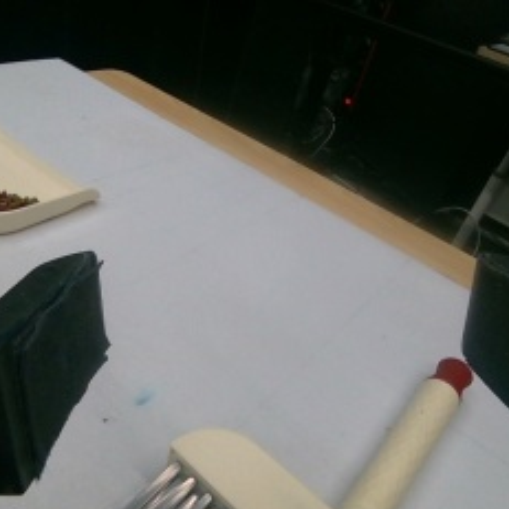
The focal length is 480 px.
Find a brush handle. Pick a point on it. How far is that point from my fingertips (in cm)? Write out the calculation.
Where the fingertips would meet: at (283, 301), depth ≈ 11.2 cm
Brush handle: at (384, 481), depth ≈ 22.4 cm
Ahead = object depth - fingertip depth = 22.4 - 11.2 = 11.2 cm
Right of the fingertips ≈ 5.7 cm
Down from the fingertips ≈ 9.3 cm
Straight-line distance = sqrt(ahead^2 + right^2 + down^2) = sqrt(11.2^2 + 5.7^2 + 9.3^2) = 15.6 cm
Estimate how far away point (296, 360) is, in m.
0.30
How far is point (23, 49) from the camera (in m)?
1.26
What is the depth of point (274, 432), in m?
0.25
